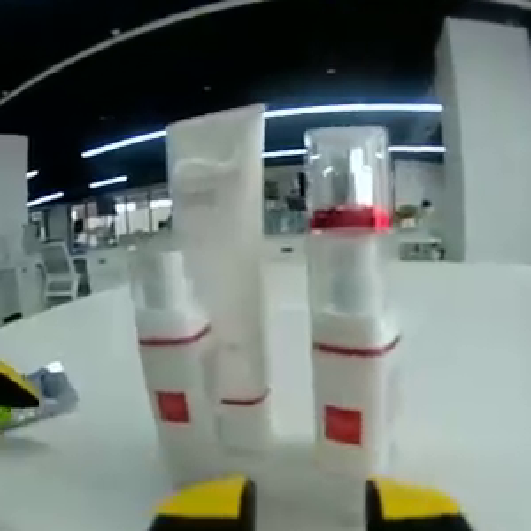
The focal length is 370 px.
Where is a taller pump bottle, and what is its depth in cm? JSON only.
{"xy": [349, 326], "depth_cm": 12.2}
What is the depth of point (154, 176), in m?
4.480
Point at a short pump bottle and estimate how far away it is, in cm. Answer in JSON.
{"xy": [172, 370], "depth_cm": 14.5}
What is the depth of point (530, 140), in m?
2.121
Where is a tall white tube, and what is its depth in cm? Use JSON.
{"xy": [220, 238], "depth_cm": 17.3}
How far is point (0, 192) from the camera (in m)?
3.189
